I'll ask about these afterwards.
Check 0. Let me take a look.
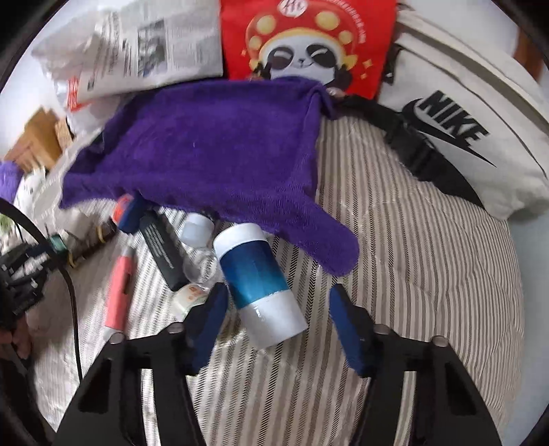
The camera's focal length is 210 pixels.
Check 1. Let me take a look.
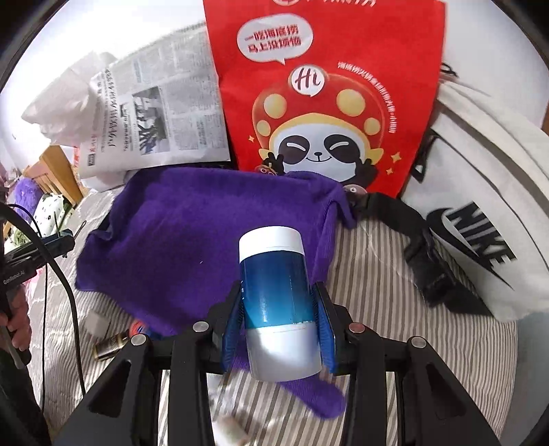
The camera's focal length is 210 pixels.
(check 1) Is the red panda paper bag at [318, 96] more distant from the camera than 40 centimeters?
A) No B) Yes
A
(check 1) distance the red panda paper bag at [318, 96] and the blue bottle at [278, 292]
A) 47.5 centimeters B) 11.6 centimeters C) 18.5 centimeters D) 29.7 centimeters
C
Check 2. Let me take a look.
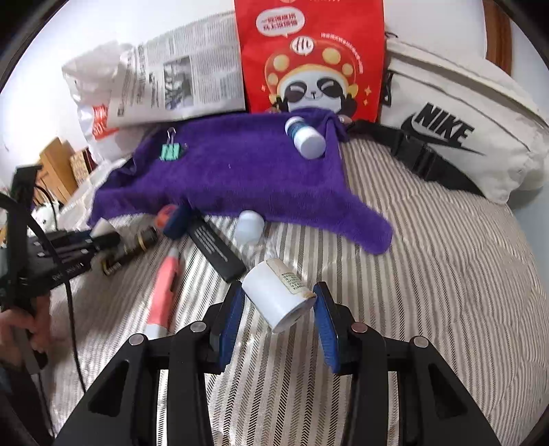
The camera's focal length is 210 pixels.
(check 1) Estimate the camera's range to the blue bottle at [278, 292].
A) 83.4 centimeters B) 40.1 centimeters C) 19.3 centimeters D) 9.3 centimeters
D
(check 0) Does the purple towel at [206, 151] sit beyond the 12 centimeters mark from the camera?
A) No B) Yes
B
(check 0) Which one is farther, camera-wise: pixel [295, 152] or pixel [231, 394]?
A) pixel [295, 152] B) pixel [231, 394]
A
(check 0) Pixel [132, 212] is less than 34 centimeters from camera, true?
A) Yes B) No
A
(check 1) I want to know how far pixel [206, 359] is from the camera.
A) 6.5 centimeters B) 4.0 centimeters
A
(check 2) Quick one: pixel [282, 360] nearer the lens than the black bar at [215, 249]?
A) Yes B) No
A
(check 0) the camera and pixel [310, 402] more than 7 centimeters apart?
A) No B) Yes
B
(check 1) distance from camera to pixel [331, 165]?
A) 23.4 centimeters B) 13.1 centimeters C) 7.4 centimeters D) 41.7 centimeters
A
